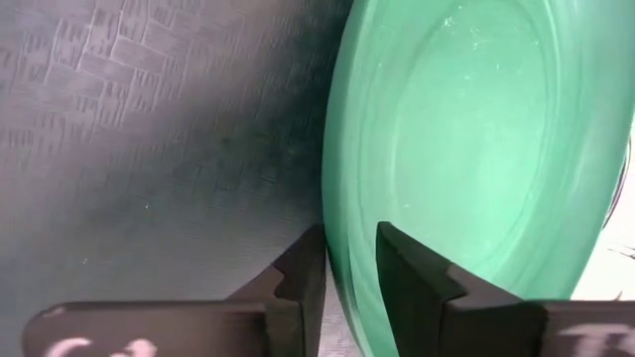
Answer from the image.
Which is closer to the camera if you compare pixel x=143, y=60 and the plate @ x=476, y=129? pixel x=143, y=60
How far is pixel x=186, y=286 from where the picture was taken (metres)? around 0.139 metres
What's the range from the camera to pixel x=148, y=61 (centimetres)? around 11.6 centimetres
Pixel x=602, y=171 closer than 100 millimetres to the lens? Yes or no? no
